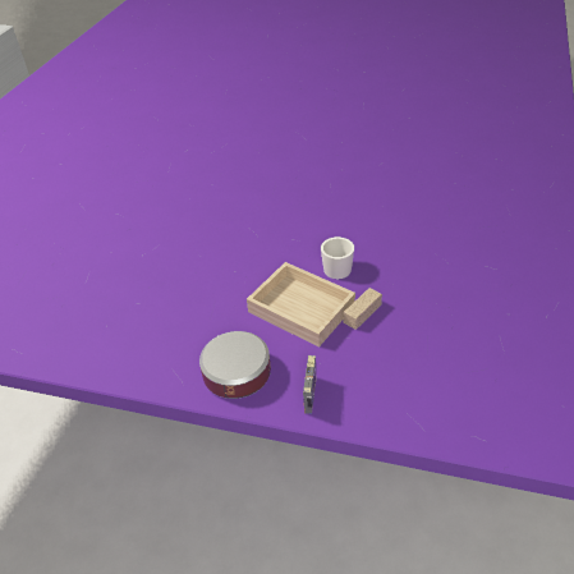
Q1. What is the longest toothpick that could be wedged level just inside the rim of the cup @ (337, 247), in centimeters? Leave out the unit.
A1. 4.1

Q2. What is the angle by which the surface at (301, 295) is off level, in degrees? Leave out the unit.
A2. 0

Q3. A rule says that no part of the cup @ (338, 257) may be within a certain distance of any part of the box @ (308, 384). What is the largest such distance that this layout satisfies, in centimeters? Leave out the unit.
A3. 17.7

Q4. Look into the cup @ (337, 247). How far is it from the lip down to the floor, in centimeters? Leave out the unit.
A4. 4.0

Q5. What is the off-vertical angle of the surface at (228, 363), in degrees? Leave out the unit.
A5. 90

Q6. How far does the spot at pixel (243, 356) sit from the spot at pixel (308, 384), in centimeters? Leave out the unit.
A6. 9.5

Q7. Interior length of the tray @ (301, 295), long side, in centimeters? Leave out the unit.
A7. 10.7

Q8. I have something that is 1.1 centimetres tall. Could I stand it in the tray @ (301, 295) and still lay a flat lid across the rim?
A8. Yep.

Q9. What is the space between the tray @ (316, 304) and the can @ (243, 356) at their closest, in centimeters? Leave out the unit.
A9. 4.8

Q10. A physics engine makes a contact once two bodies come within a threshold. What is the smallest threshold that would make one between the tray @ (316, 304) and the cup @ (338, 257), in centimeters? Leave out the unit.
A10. 2.7

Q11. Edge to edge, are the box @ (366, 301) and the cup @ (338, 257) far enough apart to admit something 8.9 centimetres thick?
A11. Nope.

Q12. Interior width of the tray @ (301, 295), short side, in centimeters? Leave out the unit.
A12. 7.9

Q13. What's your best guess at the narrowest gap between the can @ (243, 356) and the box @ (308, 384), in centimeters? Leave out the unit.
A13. 4.8

